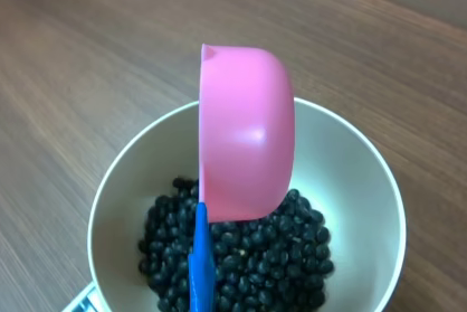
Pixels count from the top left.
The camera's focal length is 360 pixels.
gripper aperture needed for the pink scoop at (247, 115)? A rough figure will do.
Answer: 4 cm
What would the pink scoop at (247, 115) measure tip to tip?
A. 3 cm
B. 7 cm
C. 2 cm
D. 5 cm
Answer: B
